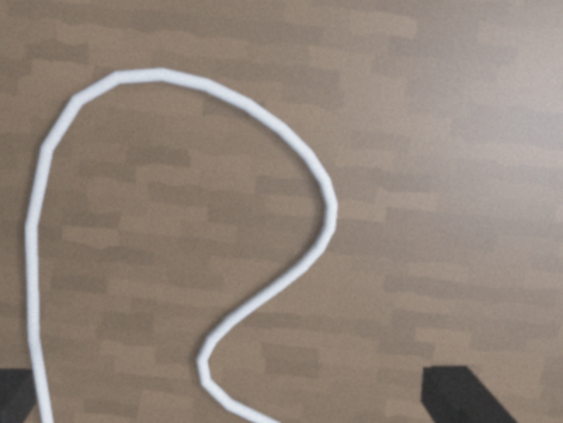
<question>How far back from the lens is point x=525, y=166?
Options: 0.268 m | 0.496 m | 0.919 m</question>
<answer>0.268 m</answer>
<question>Find the distance between point x=233, y=259 and the camera.
Options: 0.125 m | 0.577 m | 0.269 m | 0.058 m</question>
<answer>0.269 m</answer>
<question>Give the 3D distance separating point x=223, y=398 and point x=367, y=63.
Options: 0.184 m | 0.292 m | 0.462 m</question>
<answer>0.184 m</answer>
